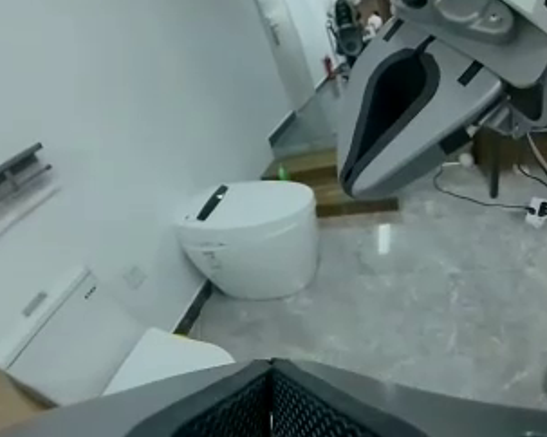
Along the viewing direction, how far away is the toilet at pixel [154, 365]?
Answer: 70 centimeters
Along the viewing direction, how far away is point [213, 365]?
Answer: 66 centimeters
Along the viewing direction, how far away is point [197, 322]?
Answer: 139 centimeters
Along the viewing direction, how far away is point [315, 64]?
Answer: 385 centimeters
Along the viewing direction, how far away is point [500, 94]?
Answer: 10 centimeters
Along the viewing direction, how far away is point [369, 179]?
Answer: 15 centimeters
